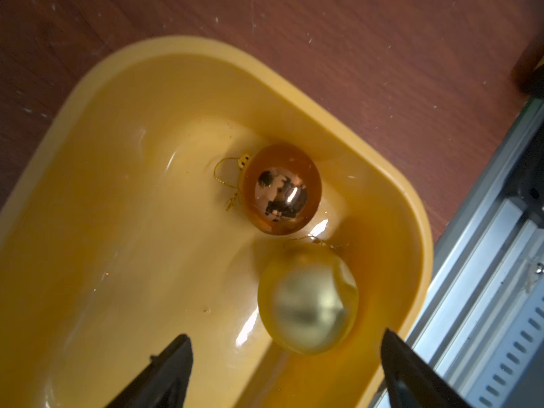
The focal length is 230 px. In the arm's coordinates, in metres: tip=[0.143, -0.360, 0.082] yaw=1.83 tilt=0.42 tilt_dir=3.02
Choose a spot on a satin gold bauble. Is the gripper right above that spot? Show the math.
Satin gold bauble: at (307, 285)
Spot straight below the gripper: (280, 309)
Error right in the image ≈ 0.014 m
Error up in the image ≈ 0.012 m
Image right, in the arm's axes = (cos(yaw), sin(yaw)) = (cos(1.83), sin(1.83)) = (-0.256, 0.967)
Image up, in the arm's axes = (-sin(yaw), cos(yaw)) = (-0.967, -0.256)
Move = error right · image right + error up · image up = 0.014 · (-0.256, 0.967) + 0.012 · (-0.967, -0.256) = (-0.015, 0.010) m
New position = tip + move = (0.143, -0.360) + (-0.015, 0.010) = (0.128, -0.350) m
Distance to move = √((-0.015)² + 0.010²) = 0.018 m
Lined up (within 0.02 m)? 0.018 < 0.02, so yes
